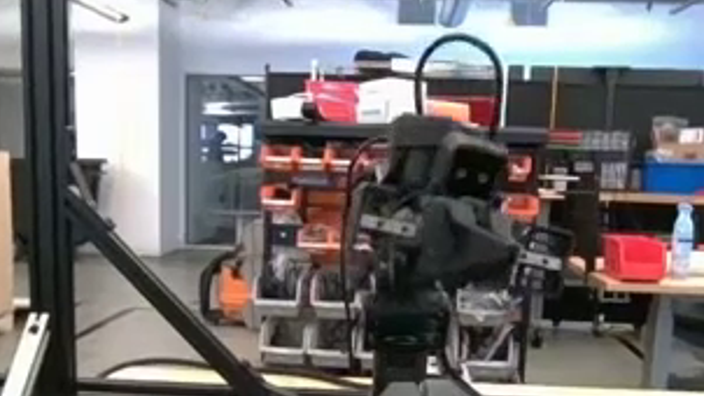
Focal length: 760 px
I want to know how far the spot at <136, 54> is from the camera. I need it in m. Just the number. 5.398
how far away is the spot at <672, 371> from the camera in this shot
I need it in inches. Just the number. 118.7
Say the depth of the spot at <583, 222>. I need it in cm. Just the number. 272.7
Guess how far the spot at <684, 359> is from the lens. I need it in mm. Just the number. 3144
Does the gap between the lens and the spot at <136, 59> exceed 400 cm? Yes.
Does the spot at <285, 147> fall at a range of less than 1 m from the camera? No.
